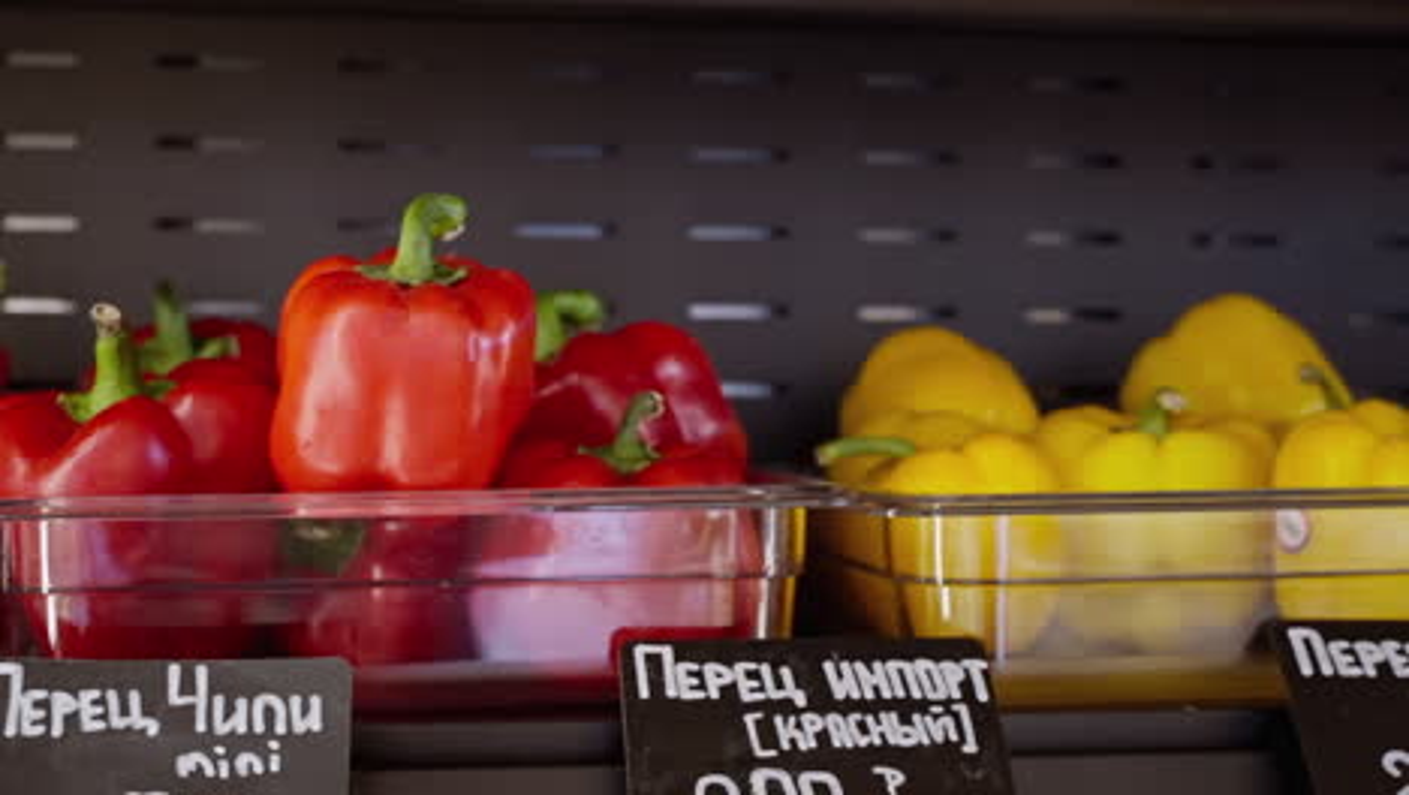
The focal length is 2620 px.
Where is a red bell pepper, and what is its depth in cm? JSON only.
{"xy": [401, 365], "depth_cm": 86.3}
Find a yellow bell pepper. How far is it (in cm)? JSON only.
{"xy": [1166, 546], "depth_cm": 87.3}
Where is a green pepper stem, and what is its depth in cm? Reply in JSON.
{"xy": [106, 368], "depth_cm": 87.1}
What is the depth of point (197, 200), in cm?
111.8
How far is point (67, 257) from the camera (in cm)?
111.1
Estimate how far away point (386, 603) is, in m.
0.838
